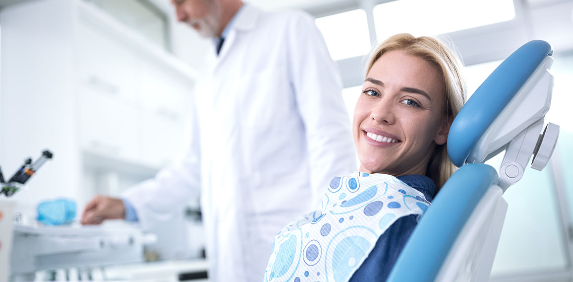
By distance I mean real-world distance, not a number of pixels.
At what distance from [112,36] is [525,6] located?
10.2 ft

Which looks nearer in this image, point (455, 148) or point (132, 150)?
point (455, 148)

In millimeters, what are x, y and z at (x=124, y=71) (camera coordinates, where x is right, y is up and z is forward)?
(-998, 429, 2955)

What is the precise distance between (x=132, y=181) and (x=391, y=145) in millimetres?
2998

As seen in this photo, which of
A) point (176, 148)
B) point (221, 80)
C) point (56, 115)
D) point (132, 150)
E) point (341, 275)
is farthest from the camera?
point (176, 148)

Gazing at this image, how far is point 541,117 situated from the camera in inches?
25.0

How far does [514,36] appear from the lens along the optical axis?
3738 mm

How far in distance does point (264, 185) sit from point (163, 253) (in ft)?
7.36

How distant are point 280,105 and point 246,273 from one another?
0.51 m

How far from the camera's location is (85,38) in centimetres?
258

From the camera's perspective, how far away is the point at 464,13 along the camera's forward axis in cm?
383

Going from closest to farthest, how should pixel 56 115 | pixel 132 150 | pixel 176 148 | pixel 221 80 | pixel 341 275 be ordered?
pixel 341 275 → pixel 221 80 → pixel 56 115 → pixel 132 150 → pixel 176 148

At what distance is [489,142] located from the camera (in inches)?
24.0

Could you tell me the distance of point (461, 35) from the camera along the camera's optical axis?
3.78 meters

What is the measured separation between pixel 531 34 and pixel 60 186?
3482 millimetres

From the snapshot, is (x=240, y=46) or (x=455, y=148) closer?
(x=455, y=148)

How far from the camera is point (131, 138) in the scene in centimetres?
294

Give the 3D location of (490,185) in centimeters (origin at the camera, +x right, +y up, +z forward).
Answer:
(24, -5, 56)

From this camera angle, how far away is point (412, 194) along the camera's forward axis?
2.12 feet

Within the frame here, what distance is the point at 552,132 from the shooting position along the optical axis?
65cm

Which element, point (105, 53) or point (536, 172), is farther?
point (536, 172)

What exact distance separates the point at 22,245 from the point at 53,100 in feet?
4.79

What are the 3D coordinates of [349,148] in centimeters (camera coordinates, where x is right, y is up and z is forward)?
(17, -2, 132)
